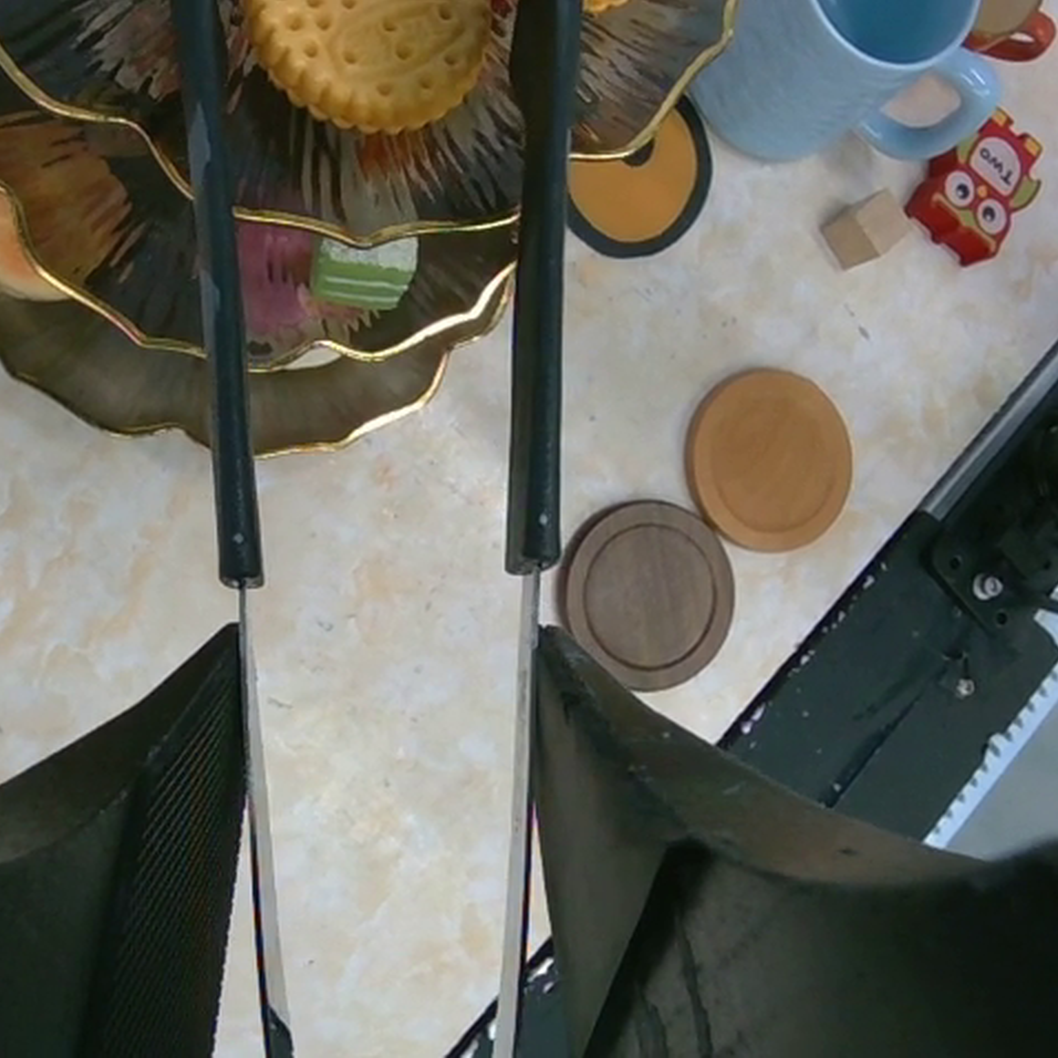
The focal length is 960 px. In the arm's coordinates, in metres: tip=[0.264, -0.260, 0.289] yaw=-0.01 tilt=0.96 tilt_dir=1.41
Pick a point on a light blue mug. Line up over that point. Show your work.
Light blue mug: at (828, 52)
Where the gripper would land: (258, 618)
Offset right in the picture ≈ 0.224 m
Offset up in the picture ≈ 0.236 m
Picture right, in the arm's axes = (cos(yaw), sin(yaw)) = (cos(-0.01), sin(-0.01)) = (1.000, -0.010)
Picture up, in the arm's axes = (-sin(yaw), cos(yaw)) = (0.010, 1.000)
Move = offset right × picture right + offset up × picture up = 0.224 × (1.000, -0.010) + 0.236 × (0.010, 1.000) = (0.226, 0.234) m
Target = tip + move = (0.264, -0.260) + (0.226, 0.234) = (0.490, -0.026) m
Distance to move = √(0.226² + 0.234²) = 0.325 m
Lined up already (within 0.02 m)? 0.325 ≥ 0.02, so no
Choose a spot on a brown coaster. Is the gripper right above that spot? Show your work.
Brown coaster: at (647, 594)
Where the gripper would land: (258, 618)
Offset right in the picture ≈ 0.182 m
Offset up in the picture ≈ 0.012 m
Picture right, in the arm's axes = (cos(yaw), sin(yaw)) = (cos(-0.01), sin(-0.01)) = (1.000, -0.010)
Picture up, in the arm's axes = (-sin(yaw), cos(yaw)) = (0.010, 1.000)
Move = offset right × picture right + offset up × picture up = 0.182 × (1.000, -0.010) + 0.012 × (0.010, 1.000) = (0.182, 0.010) m
Target = tip + move = (0.264, -0.260) + (0.182, 0.010) = (0.446, -0.250) m
Distance to move = √(0.182² + 0.010²) = 0.182 m
Lined up (within 0.02 m)? 0.182 ≥ 0.02, so no
